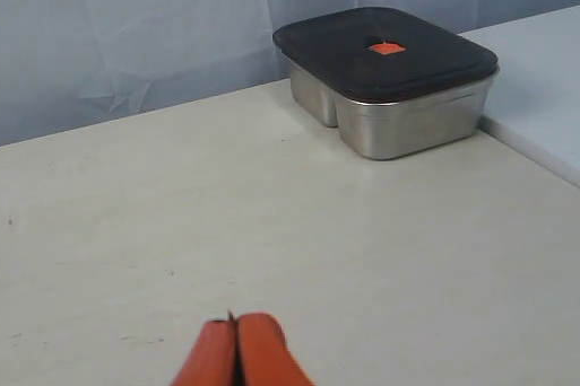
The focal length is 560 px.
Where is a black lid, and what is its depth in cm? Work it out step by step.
Location: (429, 59)
Edge pixels: (286, 55), (495, 55)
Apparent span = 495 - 286 = 209 px
Physical span ≈ 19.6 cm
Distance from the camera = focal length × physical span / apparent span = 560 × 19.6 / 209 = 52.5 cm
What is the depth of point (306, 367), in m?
0.327
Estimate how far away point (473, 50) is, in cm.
50.3
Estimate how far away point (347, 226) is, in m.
0.429
